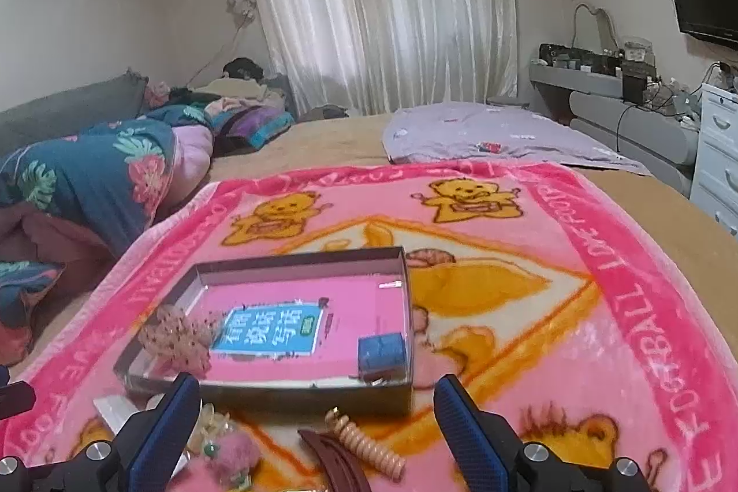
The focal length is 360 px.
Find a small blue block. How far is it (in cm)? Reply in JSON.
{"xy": [381, 353], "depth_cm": 30.7}
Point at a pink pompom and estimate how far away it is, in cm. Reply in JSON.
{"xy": [234, 454], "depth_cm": 23.8}
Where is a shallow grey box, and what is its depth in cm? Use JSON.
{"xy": [274, 399], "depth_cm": 28.9}
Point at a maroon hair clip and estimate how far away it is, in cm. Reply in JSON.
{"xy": [340, 485], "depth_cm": 21.6}
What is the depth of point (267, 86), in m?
2.330
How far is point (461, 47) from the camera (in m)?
2.122
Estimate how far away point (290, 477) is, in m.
0.246
